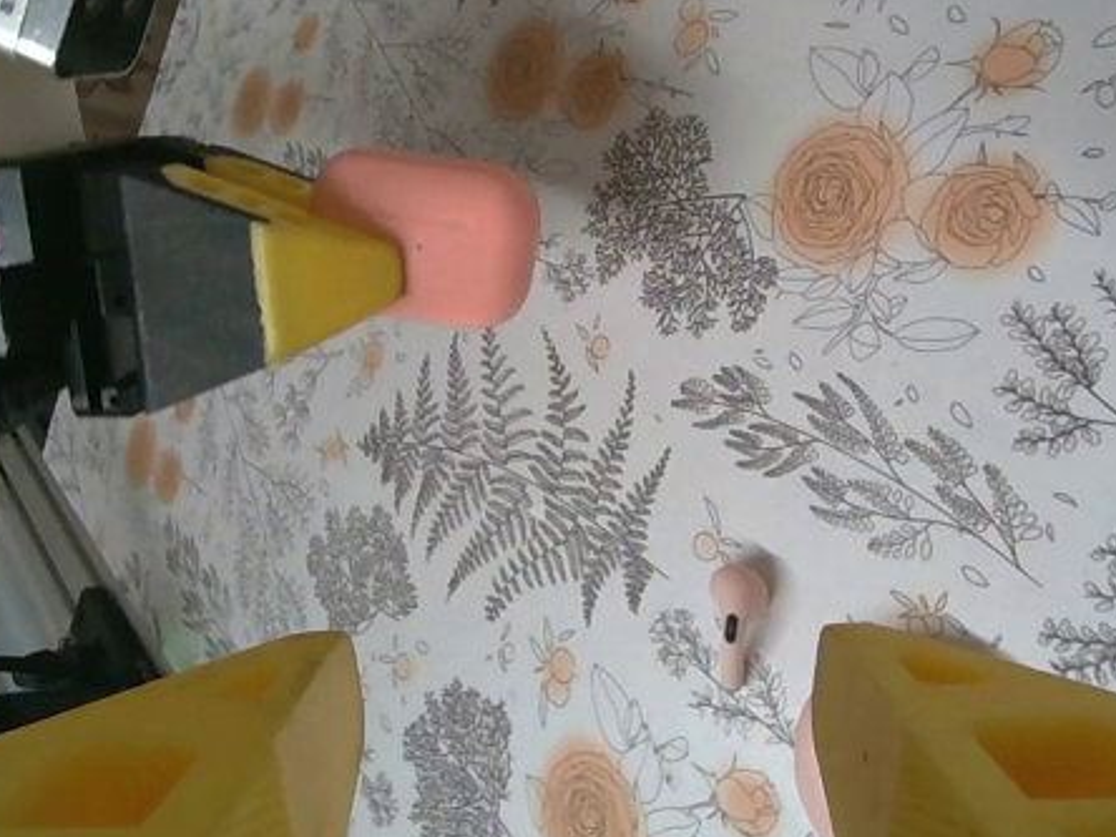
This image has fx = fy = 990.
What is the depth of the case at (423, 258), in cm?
25.8
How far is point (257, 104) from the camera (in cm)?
51.7
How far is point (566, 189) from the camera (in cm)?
34.0
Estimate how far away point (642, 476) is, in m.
0.296
